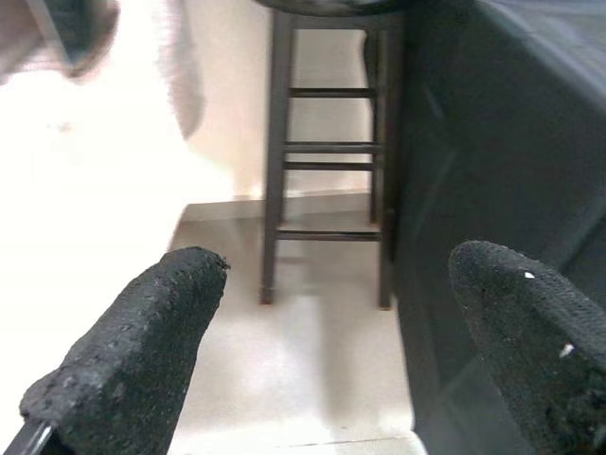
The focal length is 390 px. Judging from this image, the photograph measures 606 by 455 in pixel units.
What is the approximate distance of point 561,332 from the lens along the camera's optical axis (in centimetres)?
6.4

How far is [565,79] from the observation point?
0.286 metres

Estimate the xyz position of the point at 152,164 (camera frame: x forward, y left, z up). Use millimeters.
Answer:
(333, 134, 56)

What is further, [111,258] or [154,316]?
[111,258]

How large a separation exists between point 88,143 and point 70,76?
43mm

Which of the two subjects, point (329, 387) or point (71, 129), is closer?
point (71, 129)

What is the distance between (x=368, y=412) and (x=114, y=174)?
2.276ft

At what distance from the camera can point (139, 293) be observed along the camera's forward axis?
0.232 feet

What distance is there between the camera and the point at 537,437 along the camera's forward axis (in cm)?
6.9

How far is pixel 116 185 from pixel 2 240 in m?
0.107

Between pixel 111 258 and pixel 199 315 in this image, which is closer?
pixel 199 315

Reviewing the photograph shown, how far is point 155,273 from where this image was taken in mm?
77

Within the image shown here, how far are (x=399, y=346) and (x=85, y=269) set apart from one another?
74.9 centimetres

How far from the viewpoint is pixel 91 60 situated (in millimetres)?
249

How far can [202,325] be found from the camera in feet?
0.286

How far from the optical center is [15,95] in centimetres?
21.2

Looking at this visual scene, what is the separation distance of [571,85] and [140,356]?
331mm

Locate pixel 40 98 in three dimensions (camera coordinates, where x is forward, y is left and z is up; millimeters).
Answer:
(214, 150, 73)

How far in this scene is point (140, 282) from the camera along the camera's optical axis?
74 mm

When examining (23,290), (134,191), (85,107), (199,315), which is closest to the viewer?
(199,315)

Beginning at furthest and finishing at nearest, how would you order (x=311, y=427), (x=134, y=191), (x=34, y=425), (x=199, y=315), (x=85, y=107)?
(x=311, y=427)
(x=134, y=191)
(x=85, y=107)
(x=199, y=315)
(x=34, y=425)

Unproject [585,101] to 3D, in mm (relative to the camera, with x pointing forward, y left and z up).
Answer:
(263, -189, 87)
